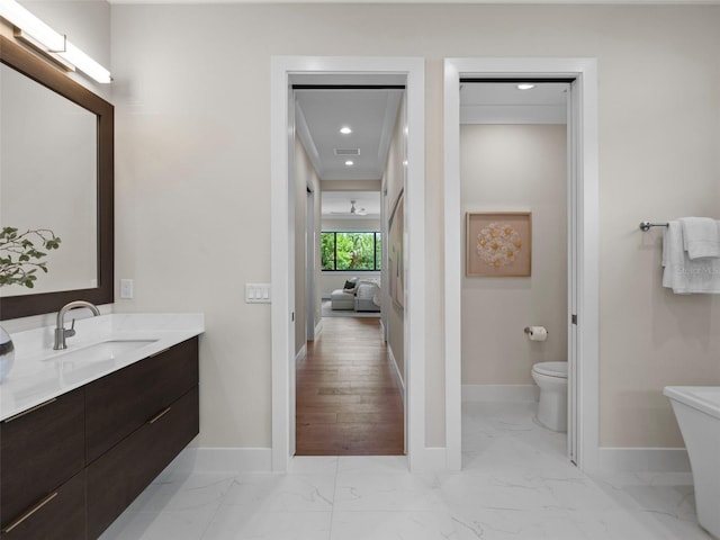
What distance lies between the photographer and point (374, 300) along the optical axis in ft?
29.4

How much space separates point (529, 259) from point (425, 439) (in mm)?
1900

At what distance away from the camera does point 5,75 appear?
157 cm

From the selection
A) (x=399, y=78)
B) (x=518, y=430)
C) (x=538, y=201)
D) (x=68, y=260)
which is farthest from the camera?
(x=538, y=201)

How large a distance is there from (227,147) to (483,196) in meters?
2.15

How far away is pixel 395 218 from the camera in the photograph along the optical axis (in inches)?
163

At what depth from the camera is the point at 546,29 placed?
2.22 meters

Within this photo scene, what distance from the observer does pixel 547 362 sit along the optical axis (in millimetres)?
3143

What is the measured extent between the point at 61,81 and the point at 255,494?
7.19 ft

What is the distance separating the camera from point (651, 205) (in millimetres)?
2246

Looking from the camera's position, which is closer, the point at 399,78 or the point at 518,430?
the point at 399,78

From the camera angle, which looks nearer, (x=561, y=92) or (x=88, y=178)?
(x=88, y=178)

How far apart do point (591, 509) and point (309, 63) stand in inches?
106

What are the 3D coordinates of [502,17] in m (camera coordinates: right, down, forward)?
(0.79, -1.40, 2.22)

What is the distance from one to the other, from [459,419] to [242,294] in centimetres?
141

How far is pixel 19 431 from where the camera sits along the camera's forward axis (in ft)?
3.56

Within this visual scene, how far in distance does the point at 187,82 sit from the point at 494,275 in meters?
2.67

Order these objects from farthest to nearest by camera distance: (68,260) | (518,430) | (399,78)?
(518,430) → (399,78) → (68,260)

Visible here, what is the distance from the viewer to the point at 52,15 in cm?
183

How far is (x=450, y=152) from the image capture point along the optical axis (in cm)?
222

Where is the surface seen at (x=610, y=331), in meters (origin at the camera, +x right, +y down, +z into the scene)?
(1.41, 0.35, 2.25)

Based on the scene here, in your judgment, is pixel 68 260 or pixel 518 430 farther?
pixel 518 430

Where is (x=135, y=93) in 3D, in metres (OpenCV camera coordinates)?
(-1.25, -0.98, 2.22)
